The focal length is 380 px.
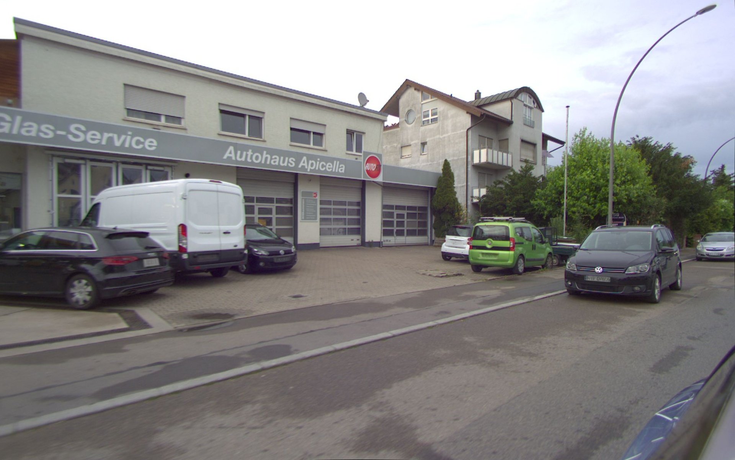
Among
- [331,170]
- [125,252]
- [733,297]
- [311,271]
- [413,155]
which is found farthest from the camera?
[413,155]

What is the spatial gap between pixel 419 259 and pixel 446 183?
8.53 metres

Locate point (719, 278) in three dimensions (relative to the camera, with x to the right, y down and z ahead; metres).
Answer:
(10.89, 1.56, 11.58)

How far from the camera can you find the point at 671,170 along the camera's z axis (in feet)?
80.4

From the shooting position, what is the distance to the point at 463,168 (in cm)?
2858

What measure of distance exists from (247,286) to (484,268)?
863cm

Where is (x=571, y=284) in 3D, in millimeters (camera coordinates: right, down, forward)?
(4764, 1287, 8671)

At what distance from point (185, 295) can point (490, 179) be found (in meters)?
26.4

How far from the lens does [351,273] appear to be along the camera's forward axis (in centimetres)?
1159

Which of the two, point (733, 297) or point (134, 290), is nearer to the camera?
point (134, 290)

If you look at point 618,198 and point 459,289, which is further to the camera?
point 618,198

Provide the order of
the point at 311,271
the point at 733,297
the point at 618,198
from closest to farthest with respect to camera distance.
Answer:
the point at 733,297 → the point at 311,271 → the point at 618,198

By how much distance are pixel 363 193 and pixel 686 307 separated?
15320mm

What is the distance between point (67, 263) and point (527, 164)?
25.8 meters

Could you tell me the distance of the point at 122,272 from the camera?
6824 mm

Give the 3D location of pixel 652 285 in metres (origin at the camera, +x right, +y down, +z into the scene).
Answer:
(5.88, 1.17, 7.72)

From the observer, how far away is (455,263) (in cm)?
1507

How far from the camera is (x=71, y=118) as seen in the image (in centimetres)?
1172

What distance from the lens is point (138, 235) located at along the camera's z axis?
7.70 meters

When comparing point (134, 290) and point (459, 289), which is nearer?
point (134, 290)

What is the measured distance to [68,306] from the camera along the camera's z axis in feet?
22.5

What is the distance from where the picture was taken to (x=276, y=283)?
386 inches

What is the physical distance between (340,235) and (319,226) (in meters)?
1.68
